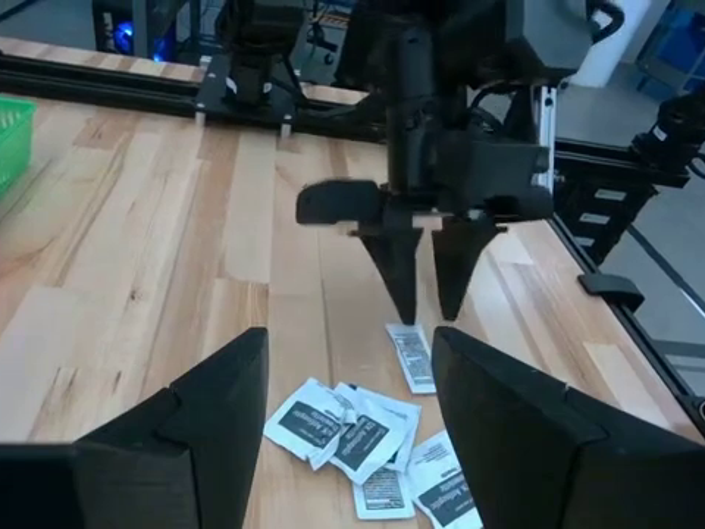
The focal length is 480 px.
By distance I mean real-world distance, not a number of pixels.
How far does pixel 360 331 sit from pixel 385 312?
33mm

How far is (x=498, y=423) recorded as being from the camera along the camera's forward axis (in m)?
0.079

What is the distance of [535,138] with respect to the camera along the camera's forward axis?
62.2cm

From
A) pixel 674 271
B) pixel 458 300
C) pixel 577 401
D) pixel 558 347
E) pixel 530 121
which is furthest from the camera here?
pixel 674 271

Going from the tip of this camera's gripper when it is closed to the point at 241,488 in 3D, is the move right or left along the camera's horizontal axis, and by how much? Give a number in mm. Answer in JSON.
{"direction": "left", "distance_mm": 19}

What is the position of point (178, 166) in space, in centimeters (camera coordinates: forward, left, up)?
(49.1, 18.5, 10.4)

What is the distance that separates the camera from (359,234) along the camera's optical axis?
13.07 inches

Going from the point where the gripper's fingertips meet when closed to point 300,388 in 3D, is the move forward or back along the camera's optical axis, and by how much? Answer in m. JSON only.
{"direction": "forward", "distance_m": 0.205}

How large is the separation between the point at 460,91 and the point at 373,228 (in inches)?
4.12

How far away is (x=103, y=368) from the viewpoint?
0.952 feet

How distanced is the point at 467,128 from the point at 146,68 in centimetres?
55.8

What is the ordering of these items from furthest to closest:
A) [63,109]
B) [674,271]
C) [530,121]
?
[674,271] → [530,121] → [63,109]

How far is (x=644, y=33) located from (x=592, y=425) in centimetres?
503.3

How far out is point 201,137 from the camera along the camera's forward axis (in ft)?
1.817

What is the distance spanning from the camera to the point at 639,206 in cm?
74.0

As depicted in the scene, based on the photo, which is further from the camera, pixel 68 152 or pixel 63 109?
pixel 63 109

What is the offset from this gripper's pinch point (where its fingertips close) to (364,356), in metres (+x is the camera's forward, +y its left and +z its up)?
(0.241, -0.008, -0.047)

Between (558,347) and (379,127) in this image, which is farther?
(379,127)

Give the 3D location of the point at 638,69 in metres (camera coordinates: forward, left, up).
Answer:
(4.395, -2.492, 1.707)

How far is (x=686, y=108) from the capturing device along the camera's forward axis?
67.3cm

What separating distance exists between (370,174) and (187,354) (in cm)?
33.4

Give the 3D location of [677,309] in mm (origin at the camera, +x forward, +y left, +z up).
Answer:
(2046, -1318, -183)

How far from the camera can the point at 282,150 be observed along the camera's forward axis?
57.0cm

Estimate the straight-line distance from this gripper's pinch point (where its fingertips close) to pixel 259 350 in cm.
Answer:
2.7

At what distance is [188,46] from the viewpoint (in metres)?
2.529

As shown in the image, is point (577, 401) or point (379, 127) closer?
point (577, 401)

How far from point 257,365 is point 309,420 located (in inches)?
8.73
